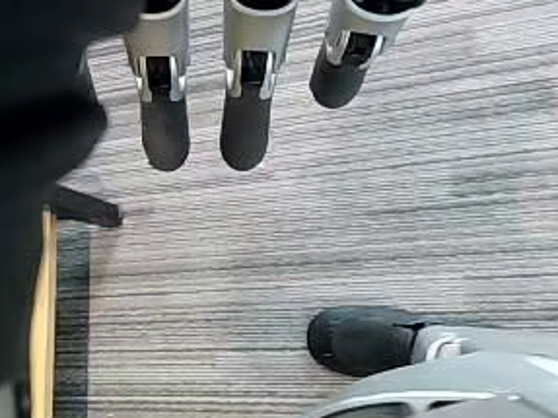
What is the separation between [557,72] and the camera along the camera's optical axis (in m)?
0.533

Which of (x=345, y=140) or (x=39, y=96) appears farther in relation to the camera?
(x=345, y=140)

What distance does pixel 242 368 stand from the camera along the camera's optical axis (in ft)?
1.876

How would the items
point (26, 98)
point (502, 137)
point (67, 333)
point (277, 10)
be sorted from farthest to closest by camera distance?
point (67, 333) > point (502, 137) > point (277, 10) > point (26, 98)

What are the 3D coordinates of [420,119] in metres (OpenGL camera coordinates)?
(0.130, 0.084, -0.557)

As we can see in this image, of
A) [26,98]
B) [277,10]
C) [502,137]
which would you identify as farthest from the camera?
[502,137]

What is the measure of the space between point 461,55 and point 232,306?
1.053ft

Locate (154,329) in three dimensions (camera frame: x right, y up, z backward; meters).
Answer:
(-0.129, -0.124, -0.598)

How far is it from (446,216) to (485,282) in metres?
0.064

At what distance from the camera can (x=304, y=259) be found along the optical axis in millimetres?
569

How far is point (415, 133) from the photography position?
21.94 inches

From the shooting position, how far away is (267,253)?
57.8 centimetres

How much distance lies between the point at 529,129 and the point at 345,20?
1.459 ft

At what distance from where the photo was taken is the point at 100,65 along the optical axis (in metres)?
0.651

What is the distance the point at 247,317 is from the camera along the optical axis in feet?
1.891

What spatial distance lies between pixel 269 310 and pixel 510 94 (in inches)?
11.58

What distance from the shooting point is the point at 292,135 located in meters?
0.586

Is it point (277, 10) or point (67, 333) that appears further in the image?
point (67, 333)

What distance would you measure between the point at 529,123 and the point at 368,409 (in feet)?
1.504

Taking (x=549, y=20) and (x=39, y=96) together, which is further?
(x=549, y=20)

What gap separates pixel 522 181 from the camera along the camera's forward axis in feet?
1.741

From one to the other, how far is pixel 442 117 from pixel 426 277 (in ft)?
0.478

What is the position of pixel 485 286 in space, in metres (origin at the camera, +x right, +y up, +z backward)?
(0.174, -0.066, -0.529)
